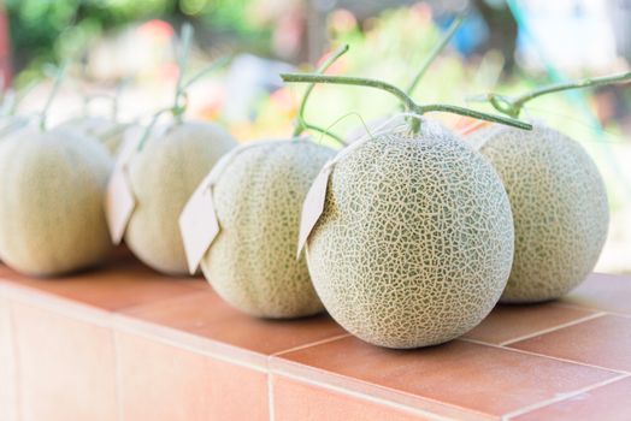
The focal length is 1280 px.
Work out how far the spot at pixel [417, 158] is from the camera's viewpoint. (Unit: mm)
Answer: 849 mm
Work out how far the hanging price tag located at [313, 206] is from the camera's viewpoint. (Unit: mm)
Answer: 877 mm
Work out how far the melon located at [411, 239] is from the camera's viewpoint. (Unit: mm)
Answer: 835 mm
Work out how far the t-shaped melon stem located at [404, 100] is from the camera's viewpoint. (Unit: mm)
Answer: 869 mm
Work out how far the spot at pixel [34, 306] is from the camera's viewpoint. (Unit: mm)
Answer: 1167 mm
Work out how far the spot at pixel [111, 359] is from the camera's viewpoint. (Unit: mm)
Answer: 1054 mm
